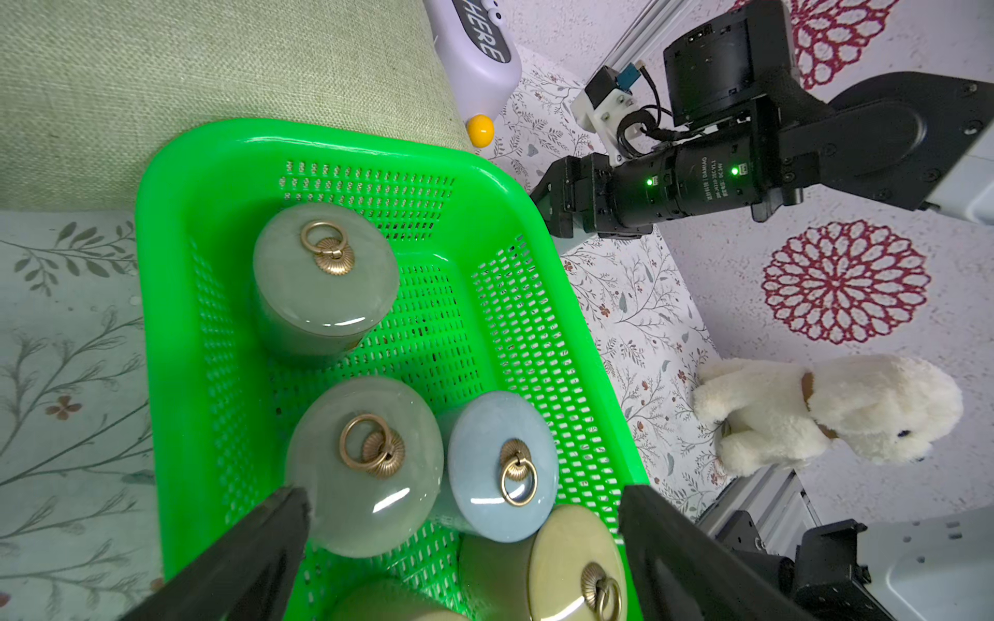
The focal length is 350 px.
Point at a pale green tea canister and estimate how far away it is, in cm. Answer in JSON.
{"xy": [326, 272], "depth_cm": 18.3}
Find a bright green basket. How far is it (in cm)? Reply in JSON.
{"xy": [484, 326], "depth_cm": 33.9}
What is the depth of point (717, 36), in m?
0.22
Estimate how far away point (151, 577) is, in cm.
17.9
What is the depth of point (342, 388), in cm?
17.7
